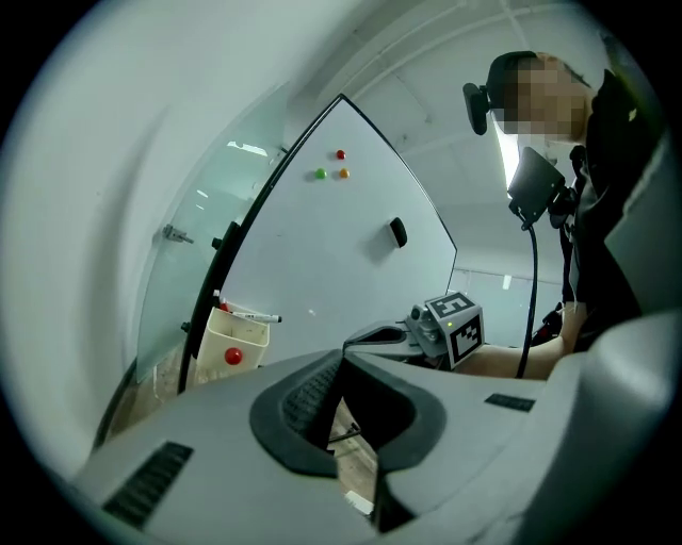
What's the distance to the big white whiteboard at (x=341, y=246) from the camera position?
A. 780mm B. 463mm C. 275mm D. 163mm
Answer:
B
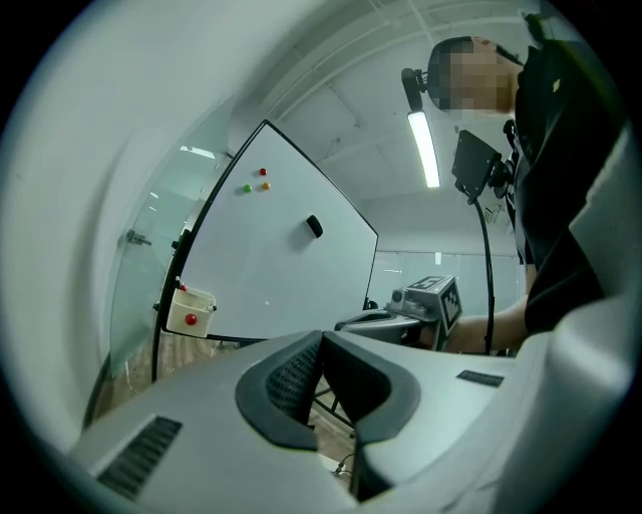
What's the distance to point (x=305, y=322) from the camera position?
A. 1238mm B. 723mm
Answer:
B
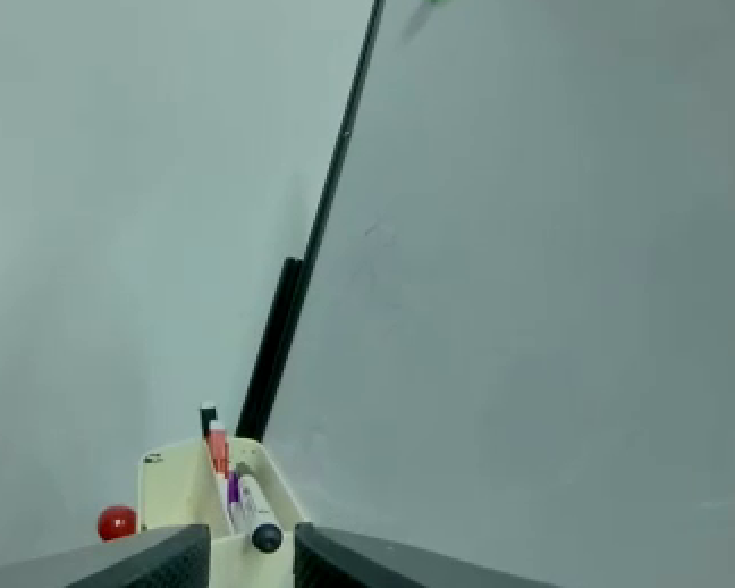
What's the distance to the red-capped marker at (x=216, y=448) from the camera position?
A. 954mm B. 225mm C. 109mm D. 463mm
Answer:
B
